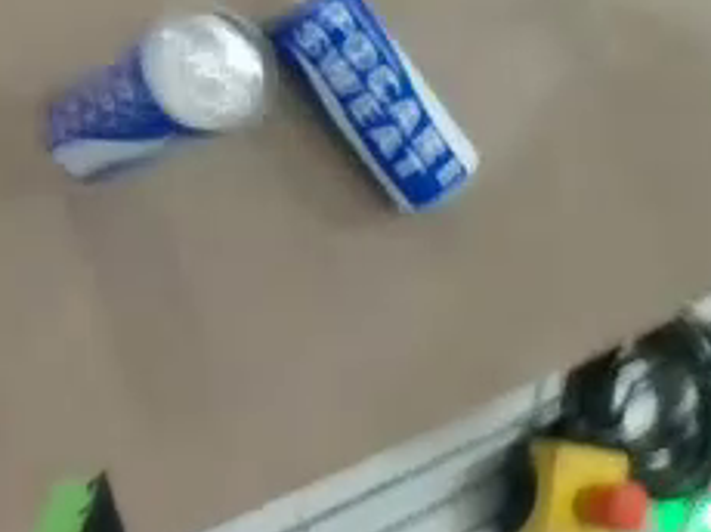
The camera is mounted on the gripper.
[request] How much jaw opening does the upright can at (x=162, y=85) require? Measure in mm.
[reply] The upright can at (x=162, y=85): about 41 millimeters.
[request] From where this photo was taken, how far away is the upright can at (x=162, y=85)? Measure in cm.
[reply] The camera is 41.9 centimeters from the upright can at (x=162, y=85).
